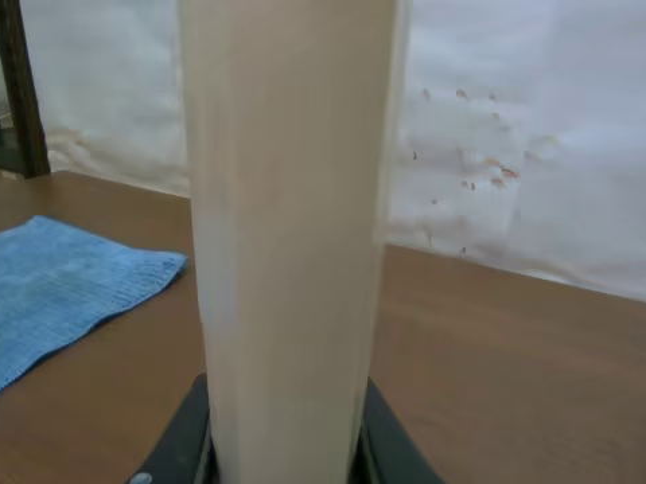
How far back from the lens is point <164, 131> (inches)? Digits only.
26.8
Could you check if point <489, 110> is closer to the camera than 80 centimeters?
Yes.
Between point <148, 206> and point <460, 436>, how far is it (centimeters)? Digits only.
54.3
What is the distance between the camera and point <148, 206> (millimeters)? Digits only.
660
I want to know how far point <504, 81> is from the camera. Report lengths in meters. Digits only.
0.450
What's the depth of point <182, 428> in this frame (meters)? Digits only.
0.076
